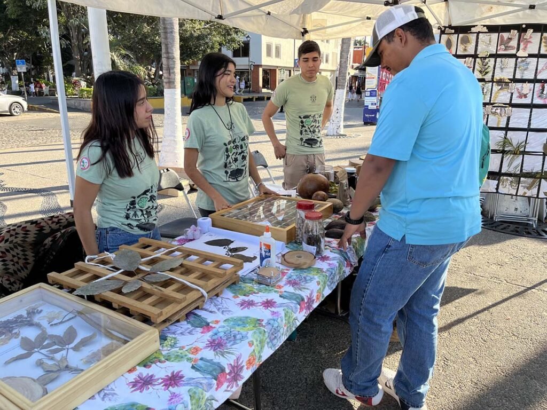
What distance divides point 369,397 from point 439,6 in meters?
4.41

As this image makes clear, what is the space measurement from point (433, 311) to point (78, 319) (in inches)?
58.0

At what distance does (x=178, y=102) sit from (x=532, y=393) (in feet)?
19.7

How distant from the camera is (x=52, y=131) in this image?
40.2ft

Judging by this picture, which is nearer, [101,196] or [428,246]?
[428,246]

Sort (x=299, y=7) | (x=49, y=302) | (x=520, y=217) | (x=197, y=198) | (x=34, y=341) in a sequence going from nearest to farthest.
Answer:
1. (x=34, y=341)
2. (x=49, y=302)
3. (x=197, y=198)
4. (x=299, y=7)
5. (x=520, y=217)

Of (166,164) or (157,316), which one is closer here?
(157,316)

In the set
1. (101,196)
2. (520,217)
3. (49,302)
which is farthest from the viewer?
(520,217)

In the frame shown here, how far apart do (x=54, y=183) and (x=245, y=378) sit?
6.53m

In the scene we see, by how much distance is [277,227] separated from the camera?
207 cm

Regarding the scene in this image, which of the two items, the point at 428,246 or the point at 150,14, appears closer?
the point at 428,246

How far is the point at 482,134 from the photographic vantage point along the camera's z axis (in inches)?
70.1

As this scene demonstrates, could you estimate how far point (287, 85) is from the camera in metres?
3.60

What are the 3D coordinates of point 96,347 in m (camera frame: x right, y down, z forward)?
(-0.50, 0.40, 1.13)

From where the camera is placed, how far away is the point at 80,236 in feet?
6.06

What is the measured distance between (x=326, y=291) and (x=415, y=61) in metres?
0.99

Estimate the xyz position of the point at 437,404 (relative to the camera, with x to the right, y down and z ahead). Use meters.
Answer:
(0.90, 1.10, 2.18)

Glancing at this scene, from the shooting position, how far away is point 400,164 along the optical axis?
4.96ft

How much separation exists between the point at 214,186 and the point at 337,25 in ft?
10.3

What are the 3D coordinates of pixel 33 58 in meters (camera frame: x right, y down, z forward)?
(-19.24, -11.70, 31.95)

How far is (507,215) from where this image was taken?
5.04m

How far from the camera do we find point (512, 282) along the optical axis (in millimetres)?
3570

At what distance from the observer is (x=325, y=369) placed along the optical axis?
2336 mm
